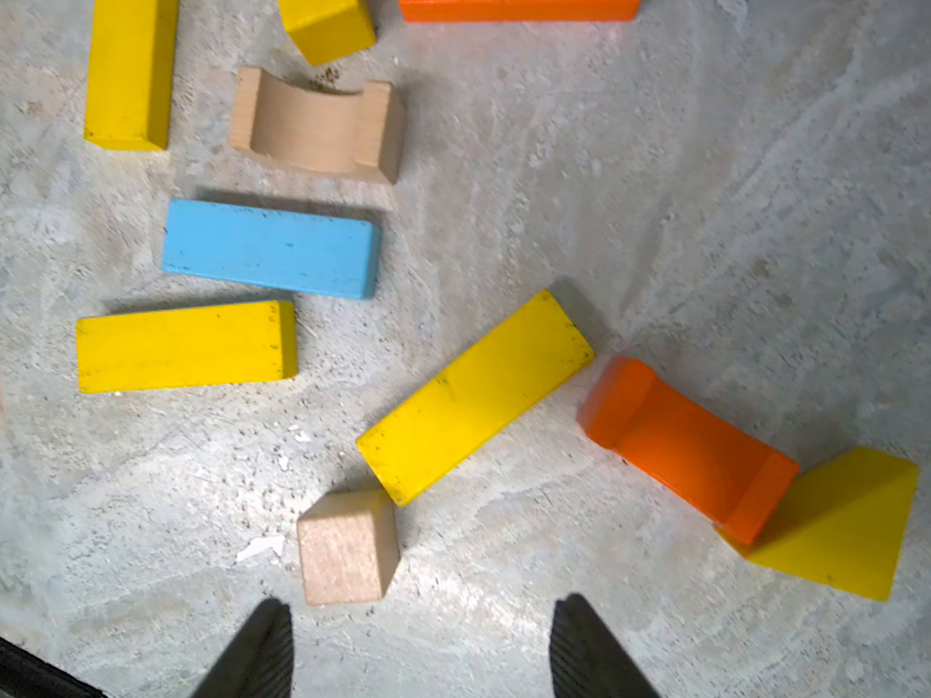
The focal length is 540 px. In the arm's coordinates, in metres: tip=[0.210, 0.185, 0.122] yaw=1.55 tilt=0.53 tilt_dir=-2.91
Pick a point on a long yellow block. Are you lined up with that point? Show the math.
Long yellow block: pixel (519, 362)
Spot straight below the gripper: (446, 479)
Gap right in the picture ≈ 0.027 m
Gap up in the picture ≈ 0.042 m
Picture right, in the arm's axes = (cos(yaw), sin(yaw)) = (cos(1.55), sin(1.55)) = (0.021, 1.000)
Picture up, in the arm's axes = (-sin(yaw), cos(yaw)) = (-1.000, 0.021)
Move = gap right × picture right + gap up × picture up = 0.027 × (0.021, 1.000) + 0.042 × (-1.000, 0.021) = (-0.041, 0.028) m
Target = tip + move = (0.210, 0.185) + (-0.041, 0.028) = (0.169, 0.213) m
Distance to move = √((-0.041)² + 0.028²) = 0.050 m
Lined up (within 0.02 m)? 0.050 ≥ 0.02, so no
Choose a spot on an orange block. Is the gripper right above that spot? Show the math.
Orange block: pixel (731, 475)
Spot straight below the gripper: (446, 479)
Gap right in the picture ≈ 0.095 m
Gap up in the picture ≈ 0.008 m
Picture right, in the arm's axes = (cos(yaw), sin(yaw)) = (cos(1.55), sin(1.55)) = (0.021, 1.000)
Picture up, in the arm's axes = (-sin(yaw), cos(yaw)) = (-1.000, 0.021)
Move = gap right × picture right + gap up × picture up = 0.095 × (0.021, 1.000) + 0.008 × (-1.000, 0.021) = (-0.006, 0.095) m
Target = tip + move = (0.210, 0.185) + (-0.006, 0.095) = (0.204, 0.280) m
Distance to move = √((-0.006)² + 0.095²) = 0.095 m
Lined up (within 0.02 m)? 0.095 ≥ 0.02, so no
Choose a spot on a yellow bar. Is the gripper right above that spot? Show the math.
Yellow bar: pixel (127, 61)
Spot straight below the gripper: (446, 479)
Gap right in the picture ≈ -0.133 m
Gap up in the picture ≈ 0.156 m
Picture right, in the arm's axes = (cos(yaw), sin(yaw)) = (cos(1.55), sin(1.55)) = (0.021, 1.000)
Picture up, in the arm's axes = (-sin(yaw), cos(yaw)) = (-1.000, 0.021)
Move = gap right × picture right + gap up × picture up = -0.133 × (0.021, 1.000) + 0.156 × (-1.000, 0.021) = (-0.159, -0.130) m
Target = tip + move = (0.210, 0.185) + (-0.159, -0.130) = (0.051, 0.055) m
Distance to move = √((-0.159)² + (-0.130)²) = 0.205 m
Lined up (within 0.02 m)? 0.205 ≥ 0.02, so no
